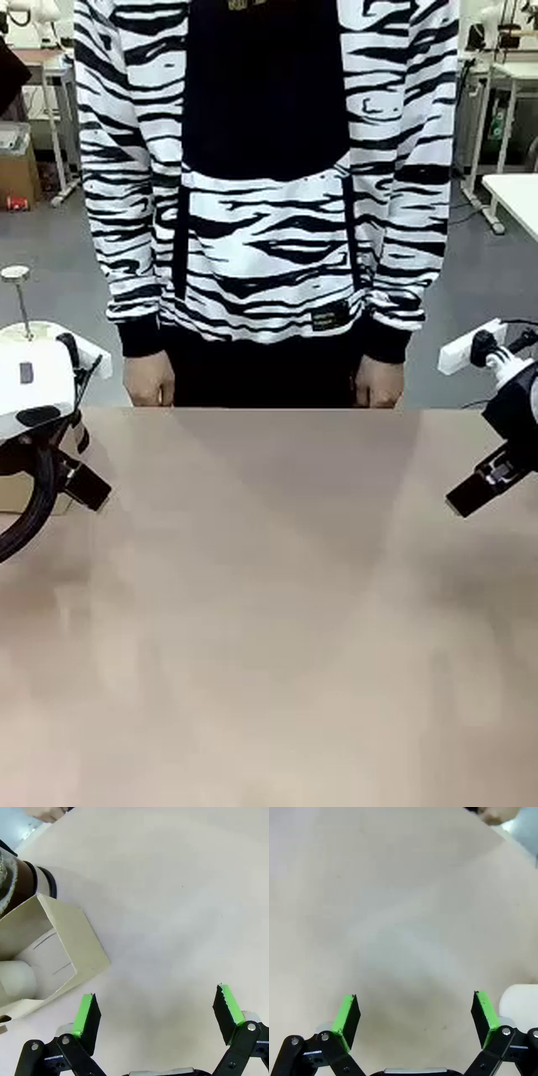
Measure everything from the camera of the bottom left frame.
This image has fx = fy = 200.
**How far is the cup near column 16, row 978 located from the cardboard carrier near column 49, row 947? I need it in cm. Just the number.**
6

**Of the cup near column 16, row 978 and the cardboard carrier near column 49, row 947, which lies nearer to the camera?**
cup

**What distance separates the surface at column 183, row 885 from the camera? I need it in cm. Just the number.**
24

